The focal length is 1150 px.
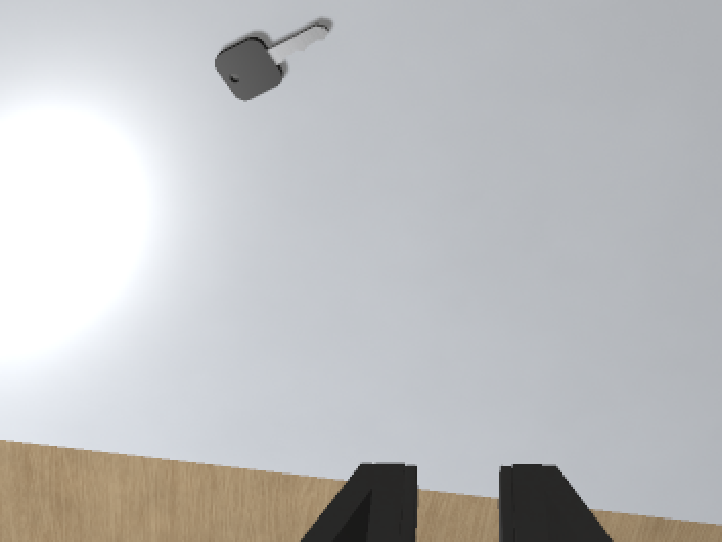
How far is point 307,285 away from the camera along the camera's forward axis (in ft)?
1.74

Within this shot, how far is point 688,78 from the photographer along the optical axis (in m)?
0.46

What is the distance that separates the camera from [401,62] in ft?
1.52

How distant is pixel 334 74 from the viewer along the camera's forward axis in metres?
0.47

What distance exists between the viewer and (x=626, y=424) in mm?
560

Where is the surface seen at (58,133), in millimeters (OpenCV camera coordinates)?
(-127, -58, 500)

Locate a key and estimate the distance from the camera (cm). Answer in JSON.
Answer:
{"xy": [260, 62], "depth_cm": 46.8}

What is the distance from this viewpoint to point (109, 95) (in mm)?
487

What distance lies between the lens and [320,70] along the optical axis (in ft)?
1.54

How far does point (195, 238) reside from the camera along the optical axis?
1.716 ft

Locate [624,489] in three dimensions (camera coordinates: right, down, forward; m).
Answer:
(0.135, 0.112, 0.584)

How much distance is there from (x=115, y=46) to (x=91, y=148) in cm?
5.0
